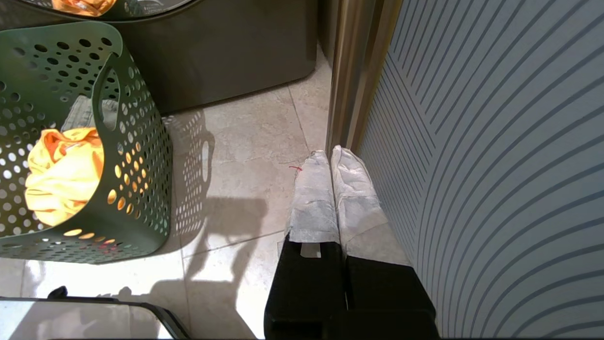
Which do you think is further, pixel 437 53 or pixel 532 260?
pixel 437 53

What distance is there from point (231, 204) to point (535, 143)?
0.622m

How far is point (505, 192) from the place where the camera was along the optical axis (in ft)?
0.695

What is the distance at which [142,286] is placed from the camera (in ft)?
2.106

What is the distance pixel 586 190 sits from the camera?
15.5 centimetres

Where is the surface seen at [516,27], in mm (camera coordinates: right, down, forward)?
(119, -79, 173)

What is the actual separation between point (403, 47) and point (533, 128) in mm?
160

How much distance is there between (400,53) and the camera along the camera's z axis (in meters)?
0.309

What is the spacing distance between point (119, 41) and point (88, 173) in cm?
24.4

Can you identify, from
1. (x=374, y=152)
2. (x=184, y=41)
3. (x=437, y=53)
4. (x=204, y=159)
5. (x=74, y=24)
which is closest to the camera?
(x=437, y=53)

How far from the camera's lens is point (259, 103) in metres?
0.835

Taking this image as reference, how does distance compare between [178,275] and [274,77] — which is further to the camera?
[274,77]

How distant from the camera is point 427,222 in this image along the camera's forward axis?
0.338 metres

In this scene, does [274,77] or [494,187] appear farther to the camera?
[274,77]

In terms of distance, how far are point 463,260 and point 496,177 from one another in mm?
101

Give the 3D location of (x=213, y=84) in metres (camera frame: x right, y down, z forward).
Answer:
(-0.216, -0.206, 0.761)

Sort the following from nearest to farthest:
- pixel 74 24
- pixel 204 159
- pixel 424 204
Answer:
pixel 424 204 < pixel 74 24 < pixel 204 159

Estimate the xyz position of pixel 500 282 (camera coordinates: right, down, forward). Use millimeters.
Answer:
(152, 86, 238)

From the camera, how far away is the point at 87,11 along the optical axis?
22.93 inches

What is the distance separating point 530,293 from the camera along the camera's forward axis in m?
0.209

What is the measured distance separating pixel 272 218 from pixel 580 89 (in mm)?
606

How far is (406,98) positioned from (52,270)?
77.4 centimetres

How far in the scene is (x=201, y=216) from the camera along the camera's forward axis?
2.317ft
